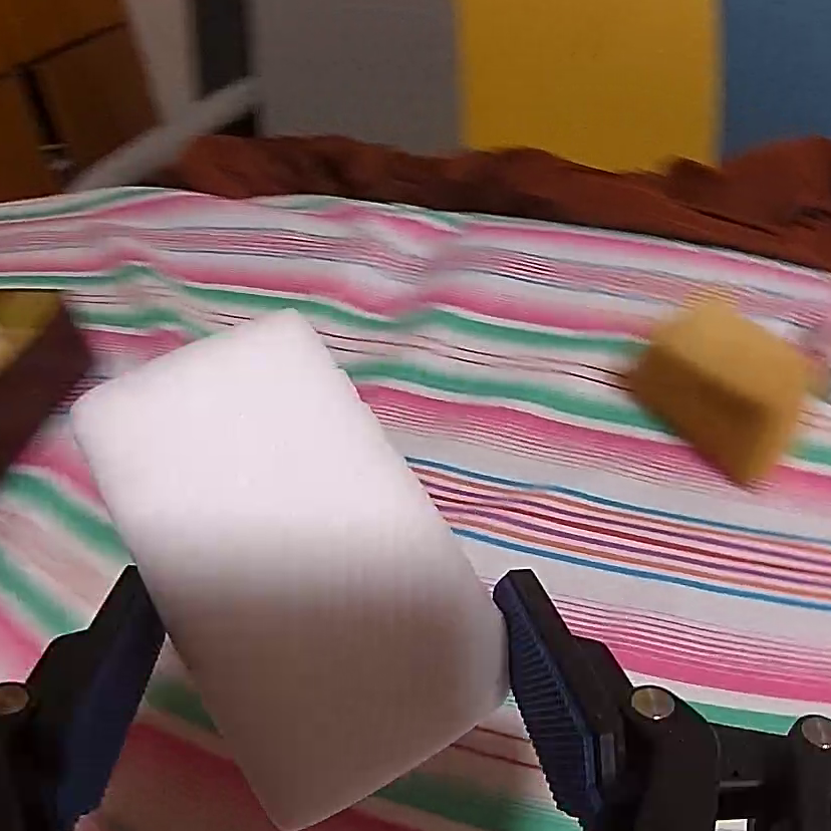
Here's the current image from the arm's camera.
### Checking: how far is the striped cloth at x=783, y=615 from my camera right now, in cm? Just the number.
16.3

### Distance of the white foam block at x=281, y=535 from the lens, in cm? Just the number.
10.7

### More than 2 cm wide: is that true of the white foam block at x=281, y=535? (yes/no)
yes

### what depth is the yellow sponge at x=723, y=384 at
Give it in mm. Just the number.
199

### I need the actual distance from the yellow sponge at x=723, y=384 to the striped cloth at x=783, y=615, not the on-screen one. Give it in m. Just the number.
0.089

